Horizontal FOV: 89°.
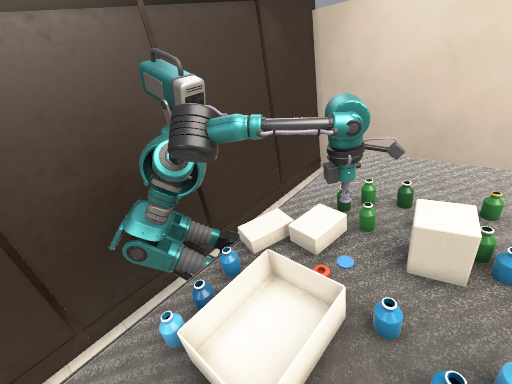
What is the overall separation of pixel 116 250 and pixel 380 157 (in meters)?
1.38

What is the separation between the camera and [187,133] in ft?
1.46

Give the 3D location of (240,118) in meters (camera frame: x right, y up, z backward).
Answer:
(-0.026, 0.122, -0.432)

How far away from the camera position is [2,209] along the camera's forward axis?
1008 millimetres

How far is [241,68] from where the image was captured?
1.70 metres

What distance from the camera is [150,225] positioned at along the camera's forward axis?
3.298 ft

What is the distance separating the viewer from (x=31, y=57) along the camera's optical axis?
972mm

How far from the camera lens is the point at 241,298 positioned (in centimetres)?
58.6

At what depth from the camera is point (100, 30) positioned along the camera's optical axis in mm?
1107

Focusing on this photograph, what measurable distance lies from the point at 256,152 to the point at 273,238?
4.275 feet

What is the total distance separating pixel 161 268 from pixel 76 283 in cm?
57.3

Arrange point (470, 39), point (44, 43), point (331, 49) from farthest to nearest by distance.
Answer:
1. point (331, 49)
2. point (470, 39)
3. point (44, 43)

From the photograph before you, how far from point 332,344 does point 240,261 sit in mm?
315

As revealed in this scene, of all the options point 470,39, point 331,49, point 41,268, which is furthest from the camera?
point 331,49

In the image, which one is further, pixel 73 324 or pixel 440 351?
pixel 73 324

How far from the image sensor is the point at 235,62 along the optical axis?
1.65m

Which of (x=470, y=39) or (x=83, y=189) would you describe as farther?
(x=470, y=39)

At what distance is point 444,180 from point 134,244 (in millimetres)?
1131

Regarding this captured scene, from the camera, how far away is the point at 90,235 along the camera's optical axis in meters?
1.26

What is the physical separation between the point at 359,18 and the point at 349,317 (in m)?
2.11

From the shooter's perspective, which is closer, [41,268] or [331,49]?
[41,268]

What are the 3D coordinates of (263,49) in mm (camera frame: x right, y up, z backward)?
(52, 984, -1792)

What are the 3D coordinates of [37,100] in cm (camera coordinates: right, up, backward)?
(-85.1, 35.7, -101.1)
